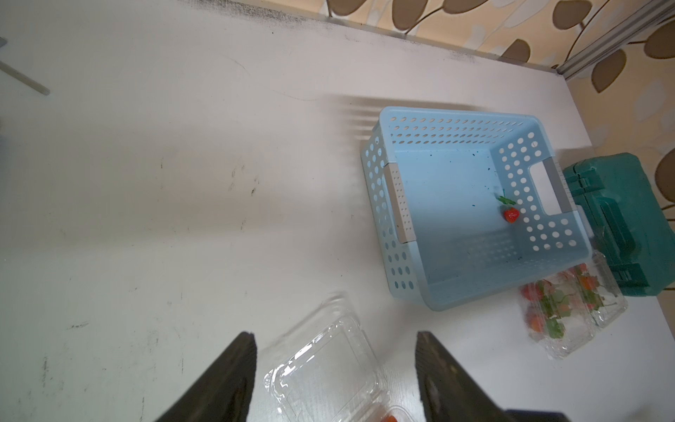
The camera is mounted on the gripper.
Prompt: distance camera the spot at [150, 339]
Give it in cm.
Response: 21.4 cm

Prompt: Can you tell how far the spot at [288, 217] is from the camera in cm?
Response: 28.3 cm

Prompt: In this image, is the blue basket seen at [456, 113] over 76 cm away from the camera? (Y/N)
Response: N

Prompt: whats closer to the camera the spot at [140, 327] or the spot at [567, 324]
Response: the spot at [140, 327]

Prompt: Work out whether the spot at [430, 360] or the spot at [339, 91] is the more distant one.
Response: the spot at [339, 91]

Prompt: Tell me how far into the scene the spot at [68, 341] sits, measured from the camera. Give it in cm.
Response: 19.7 cm

